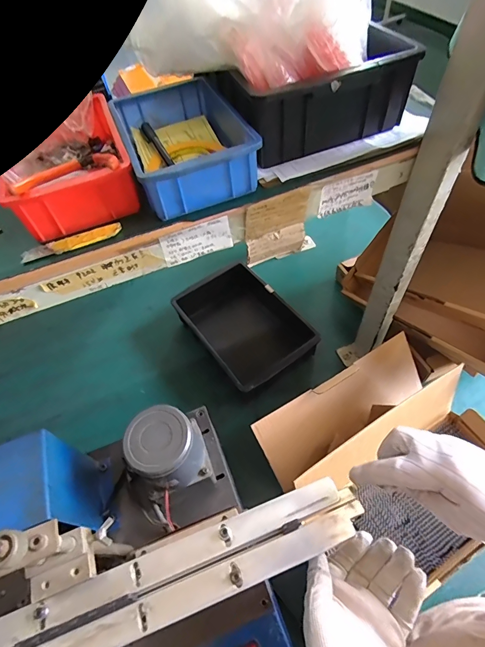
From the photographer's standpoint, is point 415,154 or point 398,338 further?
point 398,338

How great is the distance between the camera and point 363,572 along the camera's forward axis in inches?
14.89

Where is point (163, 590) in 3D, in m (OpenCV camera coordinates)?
(-0.070, 0.235, 0.315)

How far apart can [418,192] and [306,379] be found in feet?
1.413

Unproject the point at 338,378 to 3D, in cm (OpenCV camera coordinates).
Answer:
(16.1, 9.3, 60.1)

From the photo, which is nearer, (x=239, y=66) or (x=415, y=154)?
(x=239, y=66)

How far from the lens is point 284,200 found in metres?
0.419

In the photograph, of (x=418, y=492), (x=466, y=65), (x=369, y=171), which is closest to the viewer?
(x=418, y=492)

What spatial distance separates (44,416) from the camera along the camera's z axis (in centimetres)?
78.0

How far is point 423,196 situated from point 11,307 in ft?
1.692

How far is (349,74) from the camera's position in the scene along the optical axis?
367 millimetres

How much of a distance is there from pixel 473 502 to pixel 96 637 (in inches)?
13.03

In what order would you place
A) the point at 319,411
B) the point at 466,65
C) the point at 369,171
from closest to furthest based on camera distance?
the point at 466,65 → the point at 369,171 → the point at 319,411

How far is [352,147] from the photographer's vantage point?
1.418ft

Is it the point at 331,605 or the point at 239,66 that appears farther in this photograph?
the point at 239,66

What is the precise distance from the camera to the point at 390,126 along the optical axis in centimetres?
44.3

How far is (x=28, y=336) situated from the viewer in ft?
2.976

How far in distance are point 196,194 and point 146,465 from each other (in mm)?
293

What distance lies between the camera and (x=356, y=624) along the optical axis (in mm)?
330

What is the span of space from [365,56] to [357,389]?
47.0cm

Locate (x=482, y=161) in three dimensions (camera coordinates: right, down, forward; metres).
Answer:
(0.255, -0.171, 0.379)

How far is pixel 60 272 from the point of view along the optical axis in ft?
1.272

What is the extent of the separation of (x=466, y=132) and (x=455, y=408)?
51.7 cm
